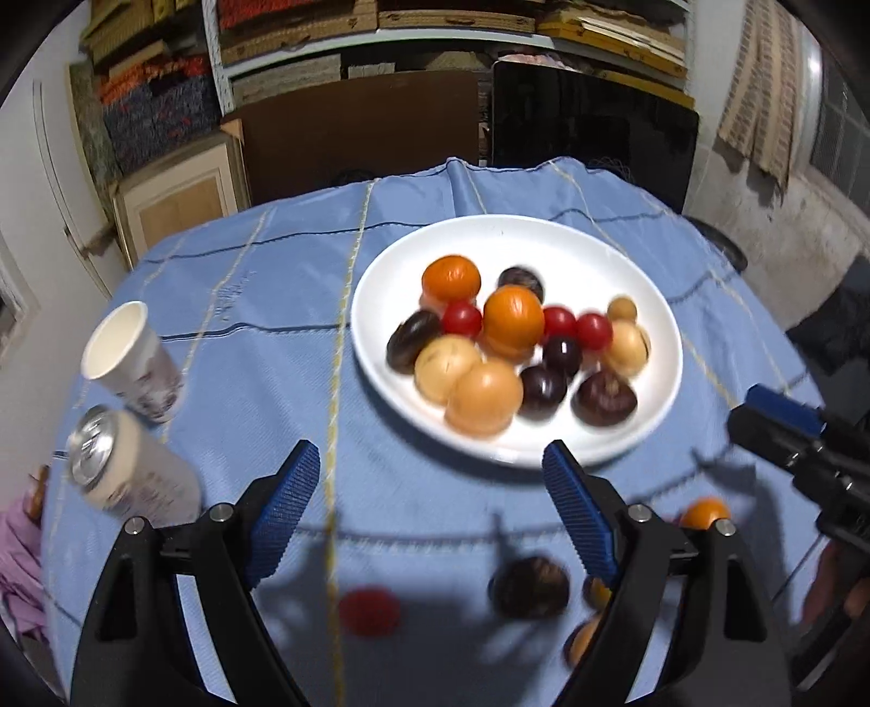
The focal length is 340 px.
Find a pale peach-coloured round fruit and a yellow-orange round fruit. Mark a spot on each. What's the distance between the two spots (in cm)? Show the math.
Pale peach-coloured round fruit: at (484, 401), depth ≈ 17.5 cm
Yellow-orange round fruit: at (451, 278), depth ≈ 24.1 cm
Difference across the image ≈ 8.3 cm
Depth difference = 24.1 - 17.5 = 6.6 cm
Straight-line distance = √(difference across the image² + depth difference²) = √(8.3² + 6.6²) = 10.6 cm
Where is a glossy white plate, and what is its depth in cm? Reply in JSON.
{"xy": [581, 271], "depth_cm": 29.5}
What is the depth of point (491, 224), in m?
0.32
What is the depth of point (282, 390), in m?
0.23
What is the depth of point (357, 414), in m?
0.22
